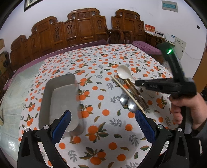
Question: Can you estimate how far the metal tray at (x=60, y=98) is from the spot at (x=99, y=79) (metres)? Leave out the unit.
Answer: 0.170

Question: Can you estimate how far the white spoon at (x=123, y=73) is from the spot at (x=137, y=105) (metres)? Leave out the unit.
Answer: 0.135

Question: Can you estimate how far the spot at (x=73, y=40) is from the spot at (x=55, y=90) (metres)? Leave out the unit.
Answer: 1.103

